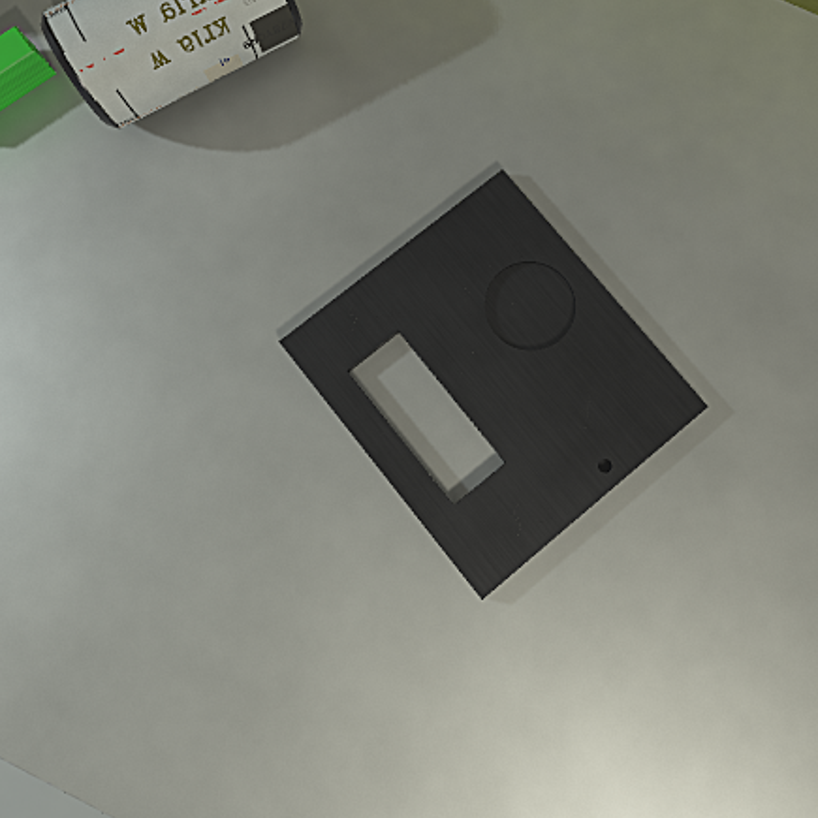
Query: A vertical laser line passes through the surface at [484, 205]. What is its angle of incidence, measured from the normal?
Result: 0°
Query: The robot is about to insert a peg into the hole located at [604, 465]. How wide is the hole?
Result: 0.8 cm
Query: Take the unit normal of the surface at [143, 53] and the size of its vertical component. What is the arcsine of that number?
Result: 45°
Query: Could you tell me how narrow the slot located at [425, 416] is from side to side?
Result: 3.6 cm
